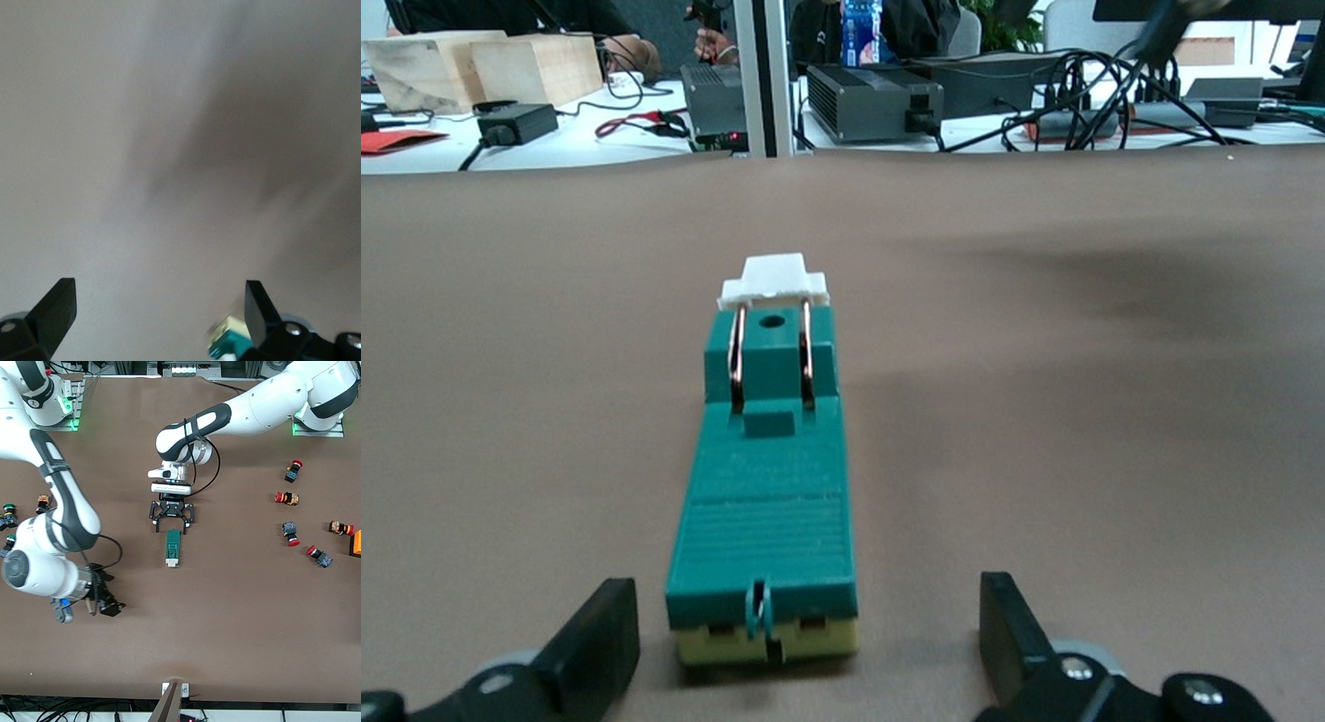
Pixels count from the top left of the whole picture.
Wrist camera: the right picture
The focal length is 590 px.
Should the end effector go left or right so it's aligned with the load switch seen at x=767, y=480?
left
